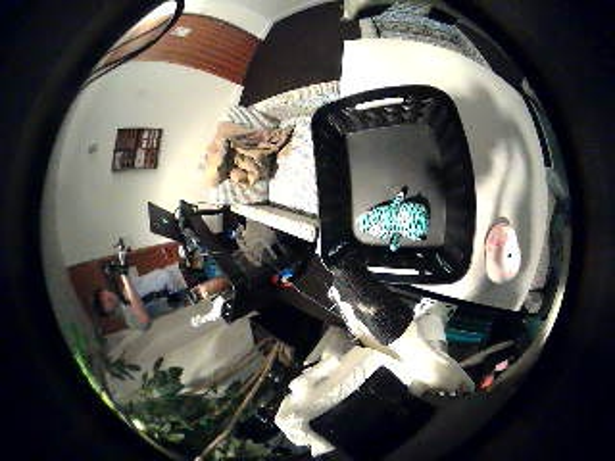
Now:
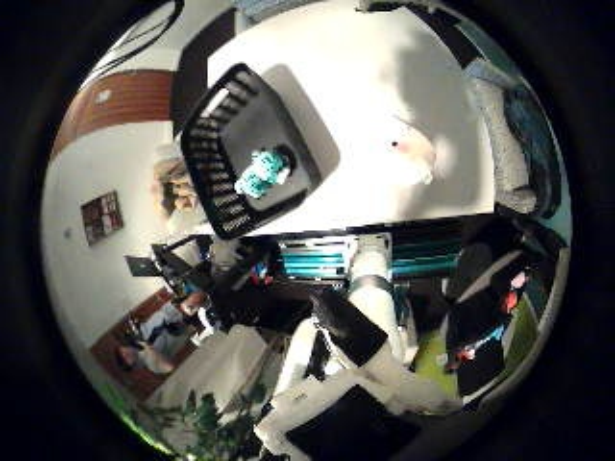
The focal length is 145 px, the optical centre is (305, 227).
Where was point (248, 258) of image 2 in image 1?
[282, 258]
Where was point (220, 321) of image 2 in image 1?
[231, 314]
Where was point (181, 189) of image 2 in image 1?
[244, 161]
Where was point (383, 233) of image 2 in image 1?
[452, 304]
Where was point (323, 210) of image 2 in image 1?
hidden
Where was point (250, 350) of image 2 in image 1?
[232, 337]
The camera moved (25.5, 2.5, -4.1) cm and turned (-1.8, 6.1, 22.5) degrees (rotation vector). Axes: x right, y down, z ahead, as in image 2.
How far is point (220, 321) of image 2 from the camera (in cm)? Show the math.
Same point in image 1: (231, 314)
Lens distortion: too large to triangulate
Estimated depth ≈ 73.4 cm
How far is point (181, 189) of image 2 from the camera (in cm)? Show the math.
Same point in image 1: (244, 161)
Lens distortion: too large to triangulate
Estimated depth ≈ 73.7 cm
